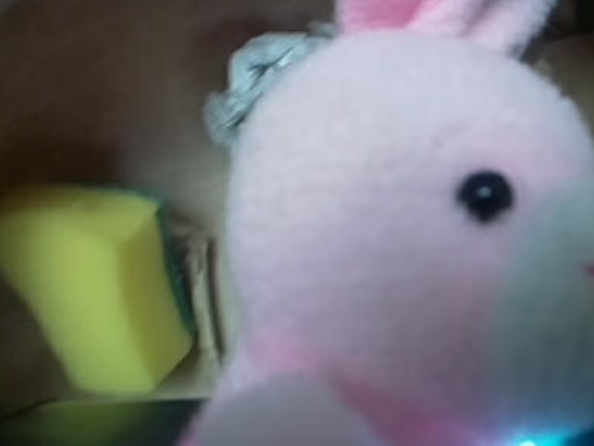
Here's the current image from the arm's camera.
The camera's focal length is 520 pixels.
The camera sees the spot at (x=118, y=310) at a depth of 13.5 cm.
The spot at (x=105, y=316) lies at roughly 13.5 cm from the camera.
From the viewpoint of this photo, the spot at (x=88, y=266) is 13.2 cm away.
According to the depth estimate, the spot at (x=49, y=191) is 14.4 cm from the camera.
